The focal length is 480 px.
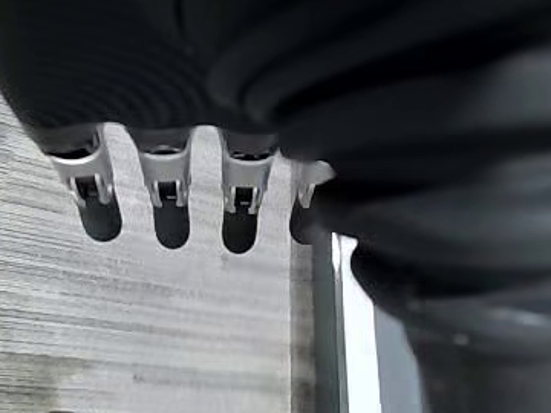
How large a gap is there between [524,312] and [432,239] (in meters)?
0.015

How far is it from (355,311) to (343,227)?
536 millimetres

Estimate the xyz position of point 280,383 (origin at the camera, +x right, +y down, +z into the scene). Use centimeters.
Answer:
(0.9, 25.6, 66.6)

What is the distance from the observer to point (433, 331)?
2.73 inches

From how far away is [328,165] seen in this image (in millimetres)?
77

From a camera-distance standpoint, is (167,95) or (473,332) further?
(167,95)

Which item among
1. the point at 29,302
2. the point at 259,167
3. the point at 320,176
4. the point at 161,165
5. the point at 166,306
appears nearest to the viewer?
the point at 320,176

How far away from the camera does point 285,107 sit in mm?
71

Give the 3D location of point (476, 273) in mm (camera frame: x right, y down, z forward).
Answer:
(26, 9, 63)

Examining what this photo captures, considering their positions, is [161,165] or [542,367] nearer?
[542,367]

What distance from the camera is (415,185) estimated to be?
0.064 metres

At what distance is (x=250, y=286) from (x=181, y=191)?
531 millimetres

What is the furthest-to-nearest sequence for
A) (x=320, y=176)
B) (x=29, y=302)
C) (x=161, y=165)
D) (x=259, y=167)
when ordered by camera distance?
(x=29, y=302)
(x=161, y=165)
(x=259, y=167)
(x=320, y=176)

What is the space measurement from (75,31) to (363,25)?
4.7 cm

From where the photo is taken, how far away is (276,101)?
7.1 centimetres

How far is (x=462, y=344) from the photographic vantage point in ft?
0.221

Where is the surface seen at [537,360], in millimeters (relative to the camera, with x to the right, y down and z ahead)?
(35, 21, 64)

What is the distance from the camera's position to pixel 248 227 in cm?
17.9

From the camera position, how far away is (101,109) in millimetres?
99

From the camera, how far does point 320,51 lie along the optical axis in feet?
0.196

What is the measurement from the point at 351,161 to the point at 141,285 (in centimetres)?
60.0

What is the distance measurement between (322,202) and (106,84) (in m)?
0.045
